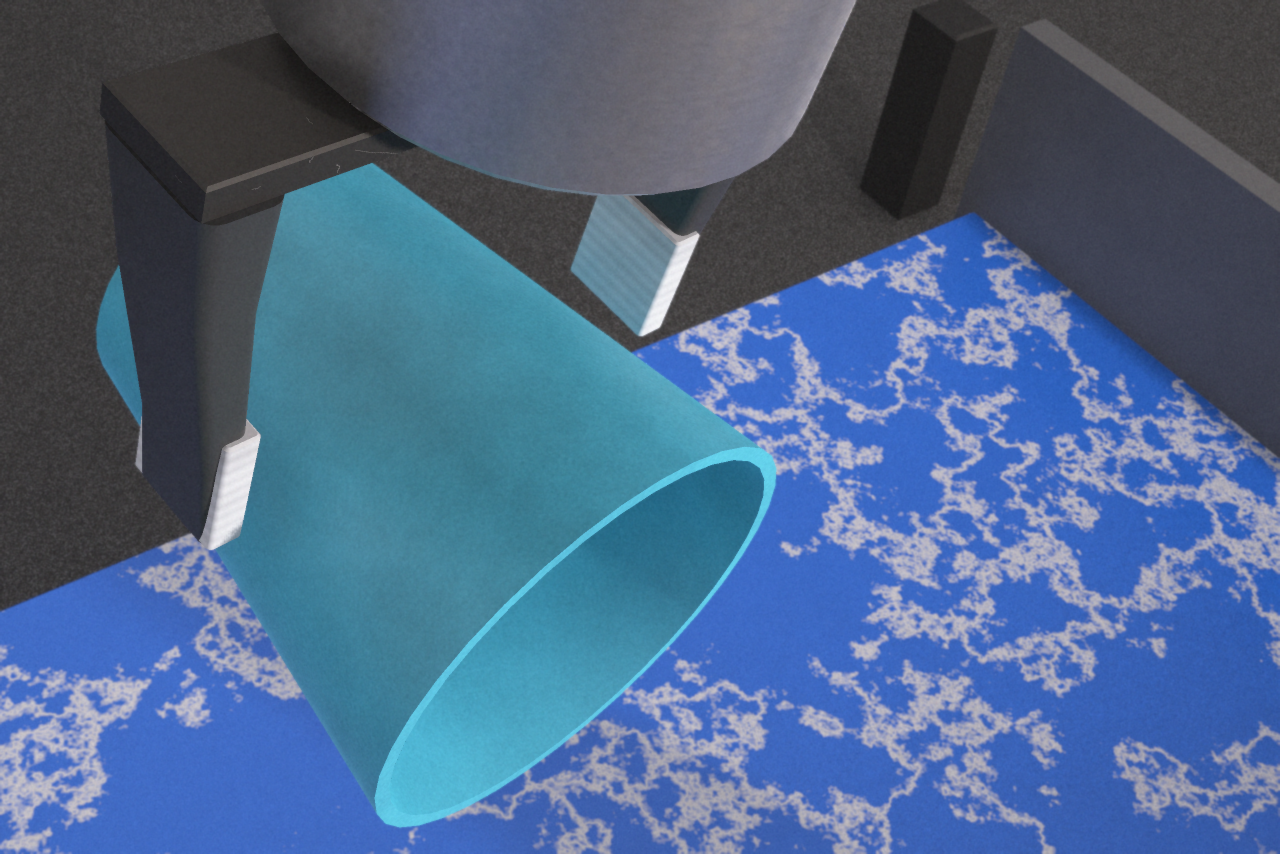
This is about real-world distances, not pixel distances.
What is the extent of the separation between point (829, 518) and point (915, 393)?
0.356 feet

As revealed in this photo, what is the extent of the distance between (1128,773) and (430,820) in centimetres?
50.6

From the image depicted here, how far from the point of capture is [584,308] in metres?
1.854

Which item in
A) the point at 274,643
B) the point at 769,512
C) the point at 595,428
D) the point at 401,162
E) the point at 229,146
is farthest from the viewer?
the point at 401,162

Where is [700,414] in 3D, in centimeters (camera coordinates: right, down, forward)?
(1.0, -0.2, 29.1)

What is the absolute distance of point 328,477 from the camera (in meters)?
0.277

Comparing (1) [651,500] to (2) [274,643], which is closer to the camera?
(2) [274,643]

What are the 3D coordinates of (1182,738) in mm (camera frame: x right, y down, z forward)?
(239, 137, 764)

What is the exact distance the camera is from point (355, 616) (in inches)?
10.70

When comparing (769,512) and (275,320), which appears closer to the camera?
(275,320)

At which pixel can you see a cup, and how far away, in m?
(459,496), 0.268 m

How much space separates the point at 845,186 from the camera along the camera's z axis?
2.082m

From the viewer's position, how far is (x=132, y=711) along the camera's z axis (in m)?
0.693

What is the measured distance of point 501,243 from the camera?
1.910 m

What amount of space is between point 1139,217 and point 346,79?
0.771 meters

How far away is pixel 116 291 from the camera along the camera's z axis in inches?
12.14

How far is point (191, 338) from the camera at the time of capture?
9.06 inches

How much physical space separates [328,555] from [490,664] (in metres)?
0.073
